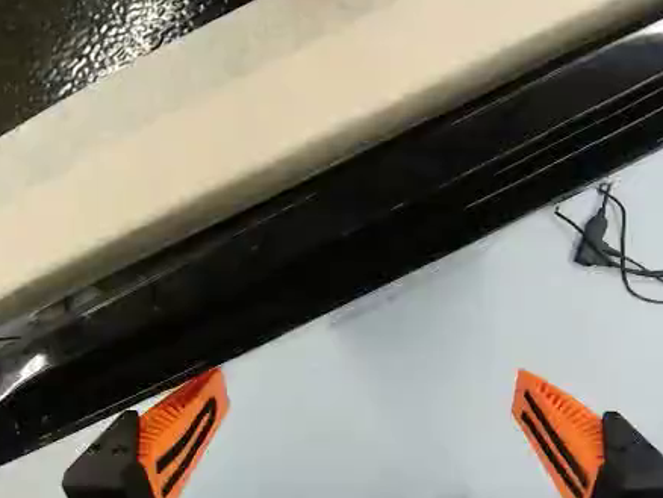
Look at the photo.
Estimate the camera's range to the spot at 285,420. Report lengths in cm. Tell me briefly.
From the viewpoint of this photo, the spot at 285,420 is 86.7 centimeters away.
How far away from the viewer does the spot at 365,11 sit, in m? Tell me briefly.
The spot at 365,11 appears at a camera distance of 0.128 meters.
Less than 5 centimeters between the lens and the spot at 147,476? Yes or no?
No
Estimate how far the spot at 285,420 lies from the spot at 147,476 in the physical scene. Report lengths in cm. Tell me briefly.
As the crow flies, the spot at 147,476 to the spot at 285,420 is 83.4 centimeters.
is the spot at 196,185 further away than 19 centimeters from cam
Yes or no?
No
